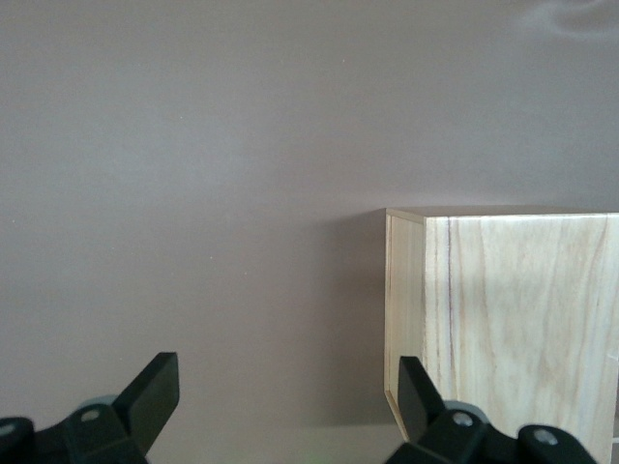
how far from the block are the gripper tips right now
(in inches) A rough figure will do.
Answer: 15 in.
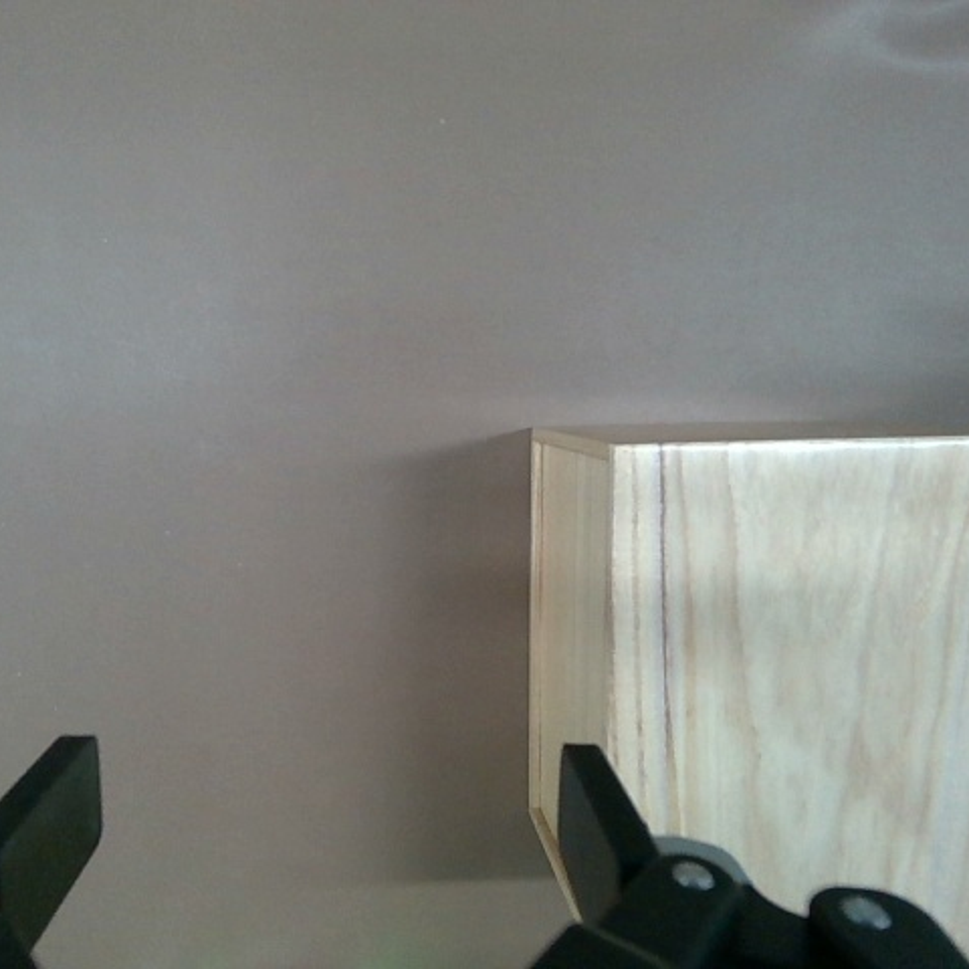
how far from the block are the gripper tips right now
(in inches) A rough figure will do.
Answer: 15 in.
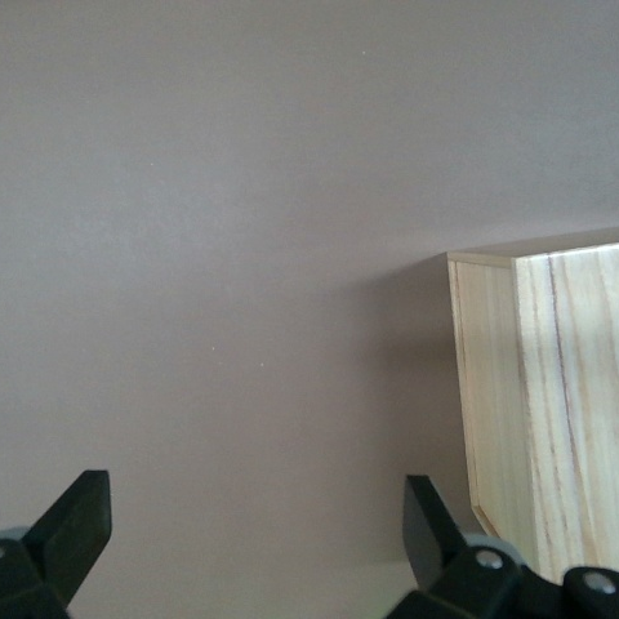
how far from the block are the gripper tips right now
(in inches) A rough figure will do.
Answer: 14 in.
